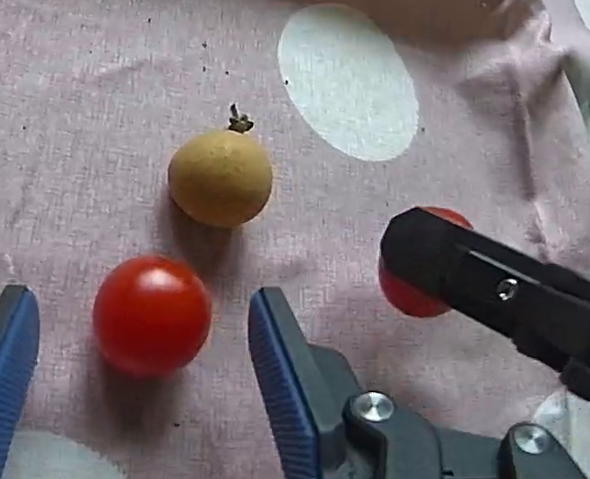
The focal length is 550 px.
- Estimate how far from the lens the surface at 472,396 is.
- 0.188 m
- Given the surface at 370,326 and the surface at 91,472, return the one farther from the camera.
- the surface at 370,326
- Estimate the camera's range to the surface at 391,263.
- 0.137 m
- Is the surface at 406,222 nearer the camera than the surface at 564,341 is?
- no
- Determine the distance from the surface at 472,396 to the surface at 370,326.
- 0.053 m
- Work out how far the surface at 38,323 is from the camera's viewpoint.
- 0.111 m
